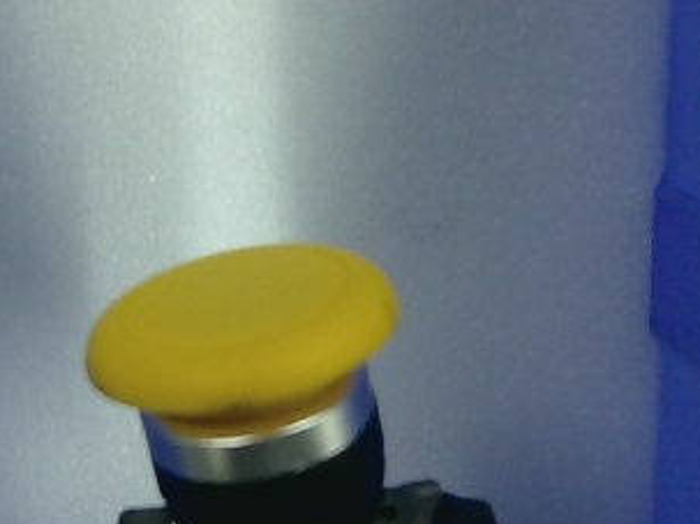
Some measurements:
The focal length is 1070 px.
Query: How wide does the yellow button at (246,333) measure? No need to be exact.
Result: Somewhere near 4 cm.
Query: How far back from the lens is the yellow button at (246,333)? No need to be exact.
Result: Depth: 14 cm.
